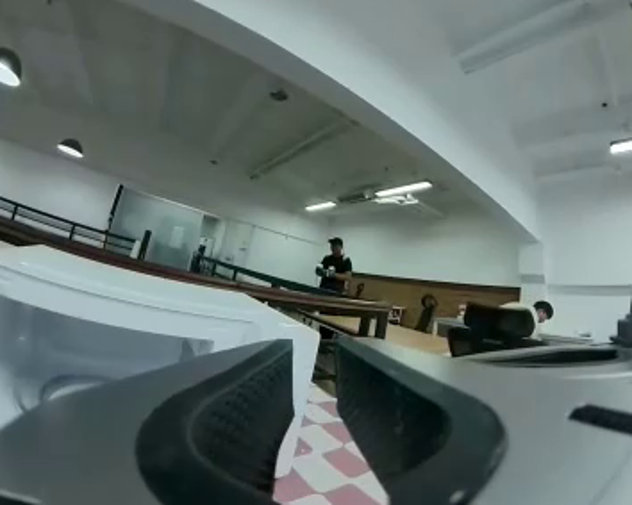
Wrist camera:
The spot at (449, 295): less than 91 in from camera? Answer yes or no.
No.
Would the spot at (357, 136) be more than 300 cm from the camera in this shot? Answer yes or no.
Yes.
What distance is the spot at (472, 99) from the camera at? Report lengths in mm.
2300 mm.
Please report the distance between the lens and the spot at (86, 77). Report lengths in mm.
3243 mm.
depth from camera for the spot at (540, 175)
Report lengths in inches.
136.2 in.
